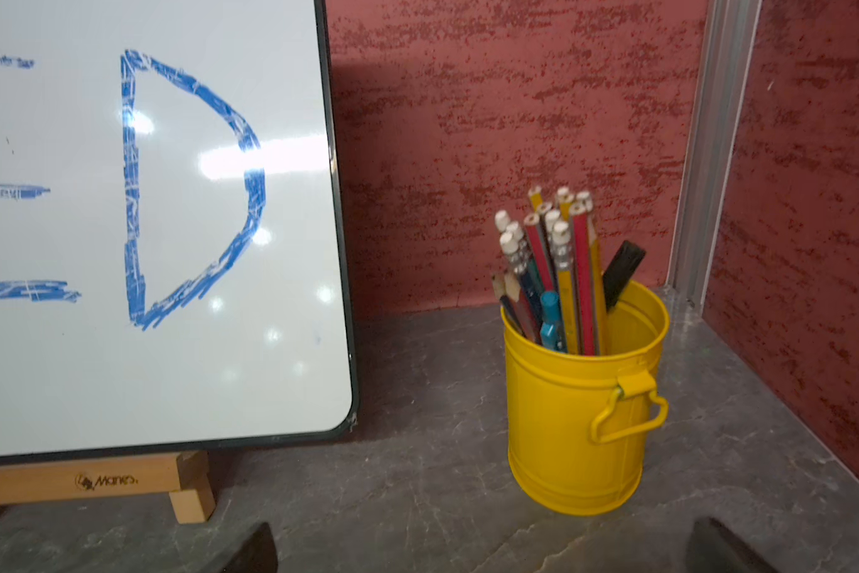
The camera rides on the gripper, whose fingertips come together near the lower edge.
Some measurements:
- The gripper must shift which way to line up with the yellow pail, left or right?
= right
- right of the claw: the whiteboard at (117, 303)?
= No
- How much left-right adjustment before the fingers are lined up with the wooden stand at (97, 481)? [centimeters]
= 22.4 to the left
